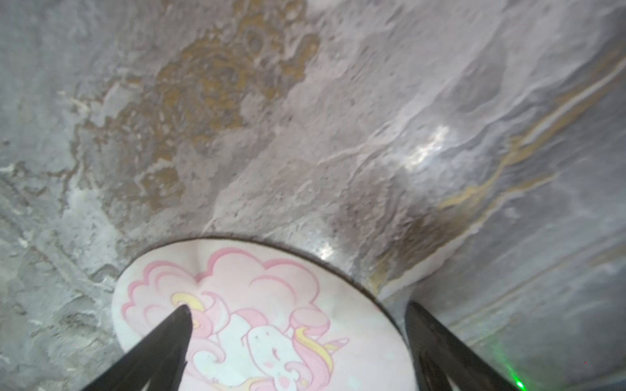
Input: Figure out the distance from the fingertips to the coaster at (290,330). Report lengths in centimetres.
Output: 2.2 cm
